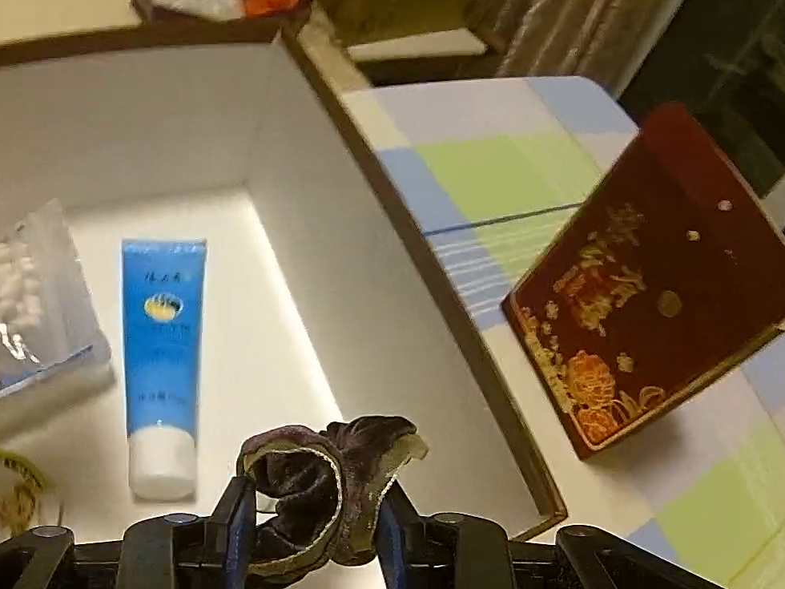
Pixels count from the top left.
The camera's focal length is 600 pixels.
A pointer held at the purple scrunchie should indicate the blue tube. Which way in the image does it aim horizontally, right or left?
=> left
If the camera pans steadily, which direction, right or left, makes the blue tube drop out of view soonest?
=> right
